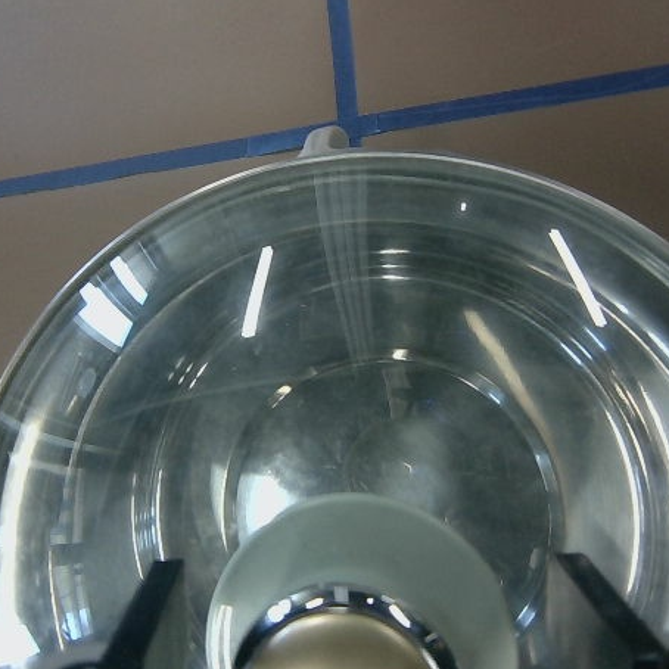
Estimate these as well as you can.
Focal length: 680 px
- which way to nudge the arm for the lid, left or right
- Right
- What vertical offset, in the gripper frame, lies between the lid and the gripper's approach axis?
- 4.6 cm up
